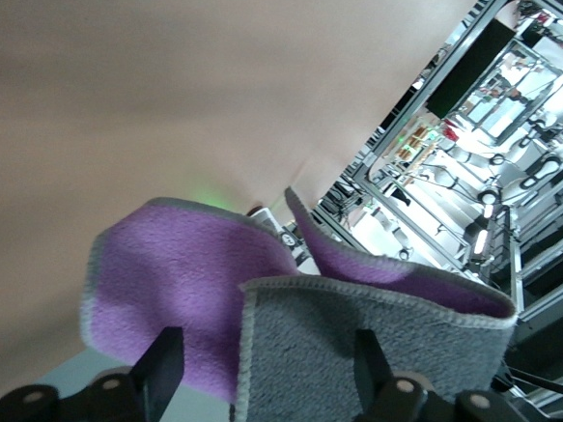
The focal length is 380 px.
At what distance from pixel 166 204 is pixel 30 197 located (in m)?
0.251

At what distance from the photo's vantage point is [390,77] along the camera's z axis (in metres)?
1.048

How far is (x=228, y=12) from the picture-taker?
386 mm

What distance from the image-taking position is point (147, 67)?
35.7 centimetres

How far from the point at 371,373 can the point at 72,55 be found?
1.015ft

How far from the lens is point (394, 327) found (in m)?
0.155

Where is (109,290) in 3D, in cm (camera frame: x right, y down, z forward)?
(-7.9, 3.7, 17.4)

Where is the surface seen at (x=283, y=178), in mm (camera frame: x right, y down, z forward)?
(5, -83, 950)

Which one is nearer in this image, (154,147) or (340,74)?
(154,147)

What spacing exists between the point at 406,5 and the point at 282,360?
793mm

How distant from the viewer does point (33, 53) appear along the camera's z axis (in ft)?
0.885

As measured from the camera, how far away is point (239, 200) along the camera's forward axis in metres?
0.824

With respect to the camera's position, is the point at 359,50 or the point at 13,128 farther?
the point at 359,50

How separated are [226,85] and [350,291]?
0.385 metres

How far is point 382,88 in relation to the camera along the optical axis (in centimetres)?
107.1

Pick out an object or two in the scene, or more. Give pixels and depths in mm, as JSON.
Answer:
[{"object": "towel", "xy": [315, 366], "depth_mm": 163}]

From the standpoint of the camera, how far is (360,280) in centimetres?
16.1

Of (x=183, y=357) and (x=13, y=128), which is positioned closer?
(x=183, y=357)
